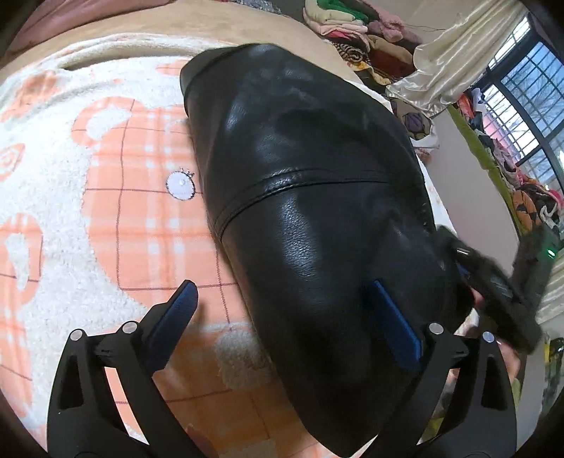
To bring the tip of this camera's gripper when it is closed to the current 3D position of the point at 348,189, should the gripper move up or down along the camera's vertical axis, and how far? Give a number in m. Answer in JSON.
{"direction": "up", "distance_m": 0.054}

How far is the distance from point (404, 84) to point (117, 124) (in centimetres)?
180.9

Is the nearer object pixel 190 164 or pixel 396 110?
pixel 190 164

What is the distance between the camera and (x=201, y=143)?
0.14 metres

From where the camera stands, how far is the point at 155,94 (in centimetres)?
19.8

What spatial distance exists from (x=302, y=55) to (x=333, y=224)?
65.3 centimetres

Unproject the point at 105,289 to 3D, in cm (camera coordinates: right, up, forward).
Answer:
(-11.9, -4.4, 10.5)

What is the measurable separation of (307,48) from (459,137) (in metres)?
1.37

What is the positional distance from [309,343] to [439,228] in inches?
6.39

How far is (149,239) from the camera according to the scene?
13.7 cm

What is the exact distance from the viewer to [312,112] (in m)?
0.12

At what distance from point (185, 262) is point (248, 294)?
59mm

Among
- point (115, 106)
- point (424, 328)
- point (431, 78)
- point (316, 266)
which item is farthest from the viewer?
point (431, 78)

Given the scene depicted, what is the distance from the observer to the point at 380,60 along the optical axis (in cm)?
109.3

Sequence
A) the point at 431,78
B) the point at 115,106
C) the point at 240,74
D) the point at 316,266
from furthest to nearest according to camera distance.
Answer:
the point at 431,78 → the point at 115,106 → the point at 240,74 → the point at 316,266

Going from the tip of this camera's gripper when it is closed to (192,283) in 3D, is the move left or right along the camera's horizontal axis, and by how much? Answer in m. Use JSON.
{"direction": "left", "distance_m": 0.048}

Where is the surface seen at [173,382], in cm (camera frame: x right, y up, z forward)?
(-7.0, -10.2, 9.9)

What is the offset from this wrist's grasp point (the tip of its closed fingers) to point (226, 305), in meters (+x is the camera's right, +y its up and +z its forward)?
(-0.039, -0.023, 0.012)

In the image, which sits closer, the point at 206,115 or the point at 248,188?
the point at 248,188

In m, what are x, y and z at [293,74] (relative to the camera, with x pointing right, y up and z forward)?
(0.008, 0.102, 0.123)

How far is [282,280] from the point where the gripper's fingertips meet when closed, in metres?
0.03

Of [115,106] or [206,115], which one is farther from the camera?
[115,106]

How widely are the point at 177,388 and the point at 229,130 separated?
0.545ft

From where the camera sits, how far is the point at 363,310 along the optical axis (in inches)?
3.81

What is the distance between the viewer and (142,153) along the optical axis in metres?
0.16

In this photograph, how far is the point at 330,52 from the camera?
28.79 inches

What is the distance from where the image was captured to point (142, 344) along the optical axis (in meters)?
0.06
